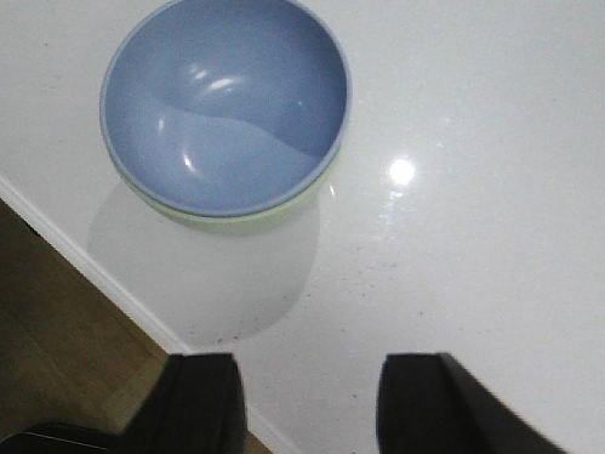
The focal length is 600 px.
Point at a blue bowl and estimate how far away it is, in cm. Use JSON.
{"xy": [226, 88], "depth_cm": 37.6}
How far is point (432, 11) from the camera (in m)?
0.442
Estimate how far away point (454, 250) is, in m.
0.361
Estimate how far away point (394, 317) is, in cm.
34.4
